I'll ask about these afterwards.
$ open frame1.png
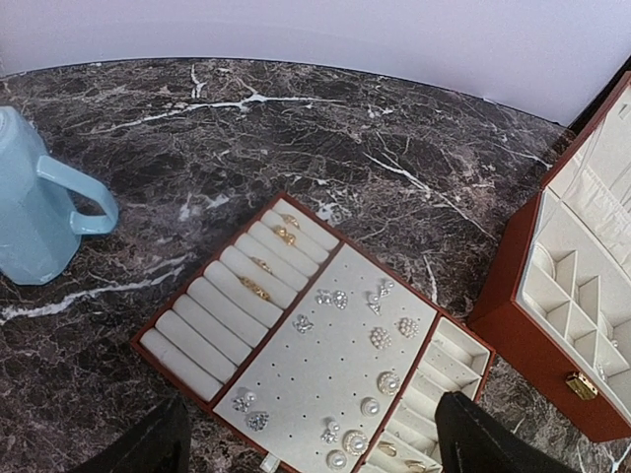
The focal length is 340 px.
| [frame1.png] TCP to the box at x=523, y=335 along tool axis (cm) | 11.2 |
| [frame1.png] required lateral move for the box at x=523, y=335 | right |
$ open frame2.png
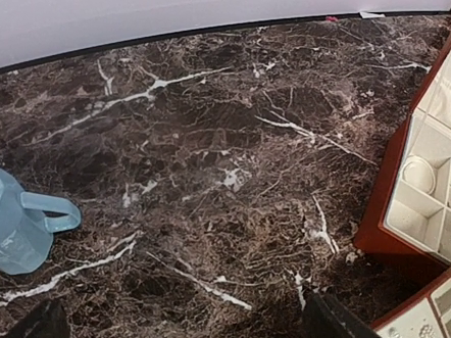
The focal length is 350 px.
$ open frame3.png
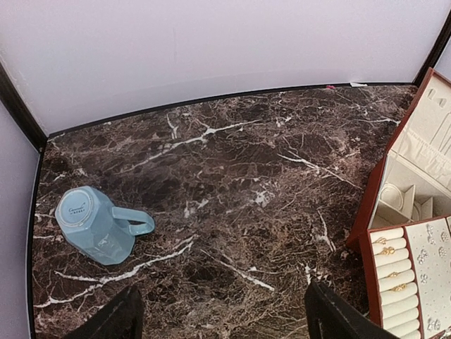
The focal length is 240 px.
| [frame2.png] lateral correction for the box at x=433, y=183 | right |
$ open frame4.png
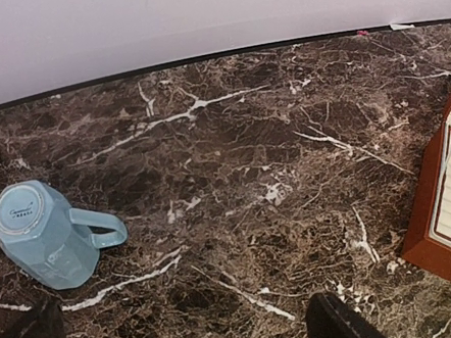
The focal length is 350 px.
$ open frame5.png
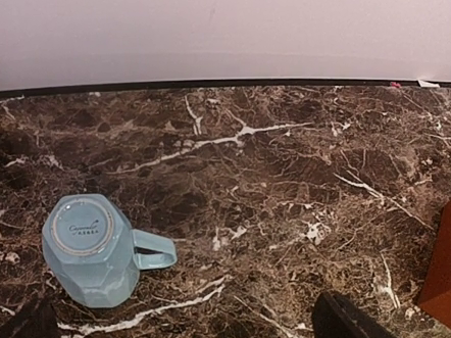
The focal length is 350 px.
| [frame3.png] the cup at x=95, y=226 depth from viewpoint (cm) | 23.8 |
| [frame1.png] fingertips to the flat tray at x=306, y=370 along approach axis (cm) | 8.2 |
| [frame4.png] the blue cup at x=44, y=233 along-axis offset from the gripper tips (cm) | 14.2 |
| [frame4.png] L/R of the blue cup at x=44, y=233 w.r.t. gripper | left |
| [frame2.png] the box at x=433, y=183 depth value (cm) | 37.5 |
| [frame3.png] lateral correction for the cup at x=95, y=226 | left |
